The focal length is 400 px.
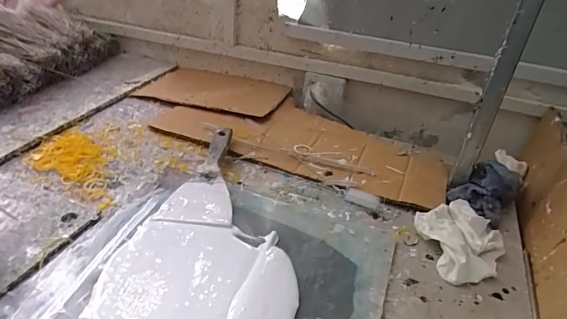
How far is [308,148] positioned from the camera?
0.671 metres

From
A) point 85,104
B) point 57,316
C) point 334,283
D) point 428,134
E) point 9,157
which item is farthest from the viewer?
point 428,134

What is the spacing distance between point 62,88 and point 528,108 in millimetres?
841

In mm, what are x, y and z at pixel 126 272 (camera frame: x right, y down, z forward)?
(-171, 123, 434)

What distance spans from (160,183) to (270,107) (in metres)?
0.279

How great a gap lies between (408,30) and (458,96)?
0.150 metres

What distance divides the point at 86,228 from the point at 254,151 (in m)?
0.270

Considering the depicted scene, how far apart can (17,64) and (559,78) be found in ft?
2.951

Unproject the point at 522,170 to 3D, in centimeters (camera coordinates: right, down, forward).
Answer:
(38.1, 1.8, 63.6)

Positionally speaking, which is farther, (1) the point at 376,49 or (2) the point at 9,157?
(1) the point at 376,49

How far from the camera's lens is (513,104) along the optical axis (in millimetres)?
678

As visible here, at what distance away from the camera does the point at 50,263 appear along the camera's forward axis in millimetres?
437

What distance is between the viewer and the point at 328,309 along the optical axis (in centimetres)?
42.1

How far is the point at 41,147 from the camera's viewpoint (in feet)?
2.011

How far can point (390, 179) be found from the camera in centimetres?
60.9

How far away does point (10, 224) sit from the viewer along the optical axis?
47.5cm

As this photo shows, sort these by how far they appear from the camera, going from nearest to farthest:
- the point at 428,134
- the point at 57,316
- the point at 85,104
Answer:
the point at 57,316, the point at 85,104, the point at 428,134

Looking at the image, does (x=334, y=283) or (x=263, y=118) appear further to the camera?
(x=263, y=118)

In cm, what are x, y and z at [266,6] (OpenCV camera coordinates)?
(-3.2, -29.3, 76.4)

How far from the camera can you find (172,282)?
16.87 inches

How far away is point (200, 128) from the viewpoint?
2.258ft

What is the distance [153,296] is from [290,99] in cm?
50.7

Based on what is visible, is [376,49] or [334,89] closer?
[376,49]
